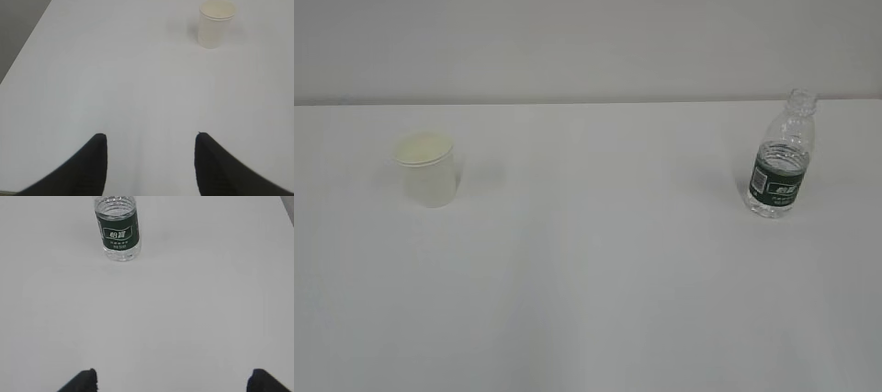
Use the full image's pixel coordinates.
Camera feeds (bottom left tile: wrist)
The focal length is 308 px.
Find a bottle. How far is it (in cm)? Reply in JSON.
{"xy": [117, 218], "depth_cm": 42.4}
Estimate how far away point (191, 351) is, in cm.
39.6
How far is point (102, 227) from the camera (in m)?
0.444
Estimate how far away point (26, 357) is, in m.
0.382
